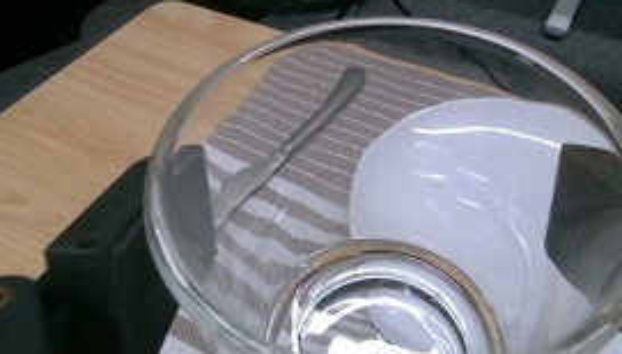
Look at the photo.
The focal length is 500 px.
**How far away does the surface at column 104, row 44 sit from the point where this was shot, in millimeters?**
Looks like 457mm.

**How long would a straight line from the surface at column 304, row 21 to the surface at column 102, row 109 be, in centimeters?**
Looks like 127.0cm.

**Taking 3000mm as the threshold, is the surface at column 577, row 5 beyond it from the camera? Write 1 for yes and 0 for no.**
0

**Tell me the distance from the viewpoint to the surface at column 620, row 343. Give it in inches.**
I'd say 10.0in.

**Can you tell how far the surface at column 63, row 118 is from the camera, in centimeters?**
About 39.7cm from the camera.

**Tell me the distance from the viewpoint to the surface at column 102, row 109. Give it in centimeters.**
Around 40.2cm.

